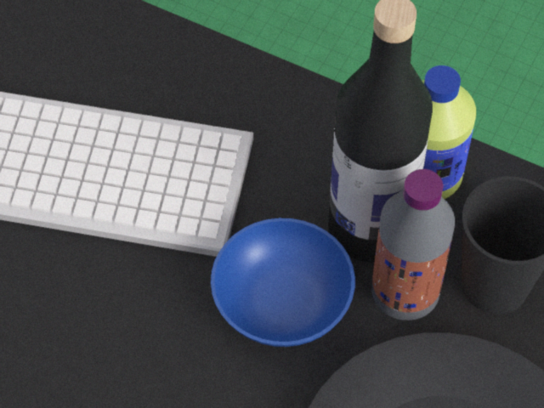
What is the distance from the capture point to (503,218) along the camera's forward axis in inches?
47.72

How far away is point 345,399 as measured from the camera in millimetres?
1174

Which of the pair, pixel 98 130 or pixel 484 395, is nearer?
pixel 484 395

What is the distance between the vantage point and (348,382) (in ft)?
3.871

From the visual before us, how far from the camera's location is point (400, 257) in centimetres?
113.9

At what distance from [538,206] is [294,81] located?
0.967 ft

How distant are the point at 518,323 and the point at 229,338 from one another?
249 mm

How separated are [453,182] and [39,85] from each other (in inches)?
15.96

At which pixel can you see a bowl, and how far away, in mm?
(282, 281), 1242 mm

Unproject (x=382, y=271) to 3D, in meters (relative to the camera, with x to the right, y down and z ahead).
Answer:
(0.092, 0.056, 1.180)

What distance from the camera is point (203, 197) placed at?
1.272m

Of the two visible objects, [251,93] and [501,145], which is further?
[501,145]

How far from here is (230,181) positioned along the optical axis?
1.285 metres

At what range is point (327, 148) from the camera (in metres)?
1.320

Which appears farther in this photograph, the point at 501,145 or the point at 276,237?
the point at 501,145

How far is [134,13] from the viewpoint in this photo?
1404 millimetres

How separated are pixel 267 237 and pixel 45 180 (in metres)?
0.210

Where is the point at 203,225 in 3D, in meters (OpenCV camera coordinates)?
(-0.061, 0.019, 1.257)
